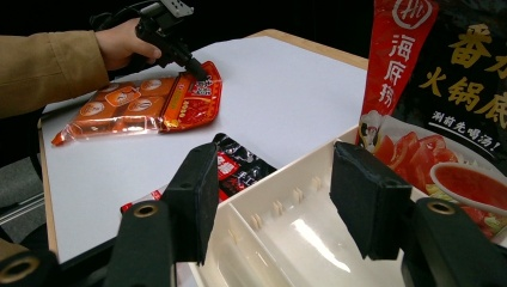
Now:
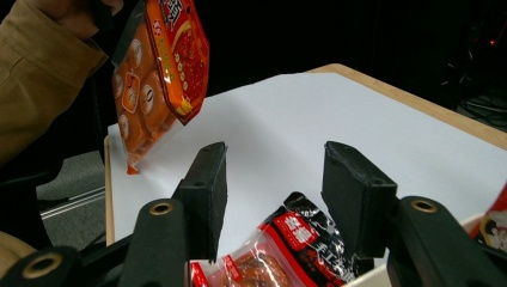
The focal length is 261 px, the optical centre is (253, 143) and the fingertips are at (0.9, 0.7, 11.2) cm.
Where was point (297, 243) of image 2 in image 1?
[221, 174]
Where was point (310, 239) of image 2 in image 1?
[232, 170]
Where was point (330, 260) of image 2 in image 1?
[249, 182]
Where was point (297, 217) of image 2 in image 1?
[222, 155]
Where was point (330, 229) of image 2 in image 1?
[249, 158]
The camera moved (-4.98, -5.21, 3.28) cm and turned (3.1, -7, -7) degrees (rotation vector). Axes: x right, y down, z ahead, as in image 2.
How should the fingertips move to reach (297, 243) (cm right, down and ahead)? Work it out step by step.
In image 1: (221, 174)
Lens distortion: small
With the camera's turn undone = (221, 174) rotated by (-3.1, 7, 7) degrees = (248, 186)
Parallax in y = 186 - 243 = -57 px
Pixels from centre = 186 - 143 = 43 px
Depth = (focal length * move down - pixels from centre * move ahead) / parallax = (261 * (-5.21) - 43 * 3.28) / (-57) = (-1359.81 - 141.04) / (-57) = -1500.85 / (-57) = 26.3 cm
Right of the camera = (x - centre x) * depth / focal length = (297 - 253) * 26.3 / 261 = 4.4 cm
Down from the camera = (y - centre y) * depth / focal length = (243 - 143) * 26.3 / 261 = 10.1 cm
From the fingertips = (right, down, depth) - fingertips = (4.4, 10.1, 26.3) - (0.9, 0.7, 11.2) = (3.5, 9.4, 15.1) cm
Is that point where the fingertips would close? no
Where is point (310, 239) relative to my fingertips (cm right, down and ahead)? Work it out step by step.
In image 1: (232, 170)
Lens distortion: small
With the camera's turn undone = (232, 170) rotated by (-3.1, 7, 7) degrees = (260, 183)
Parallax in y = 183 - 239 = -56 px
Pixels from centre = 183 - 143 = 40 px
Depth = (focal length * move down - pixels from centre * move ahead) / parallax = (261 * (-5.21) - 40 * 3.28) / (-56) = (-1359.81 - 131.2) / (-56) = -1491.01 / (-56) = 26.6 cm
Right of the camera = (x - centre x) * depth / focal length = (310 - 253) * 26.6 / 261 = 5.8 cm
Down from the camera = (y - centre y) * depth / focal length = (239 - 143) * 26.6 / 261 = 9.8 cm
From the fingertips = (right, down, depth) - fingertips = (5.8, 9.8, 26.6) - (0.9, 0.7, 11.2) = (4.9, 9.1, 15.4) cm
Is that point where the fingertips would close? no
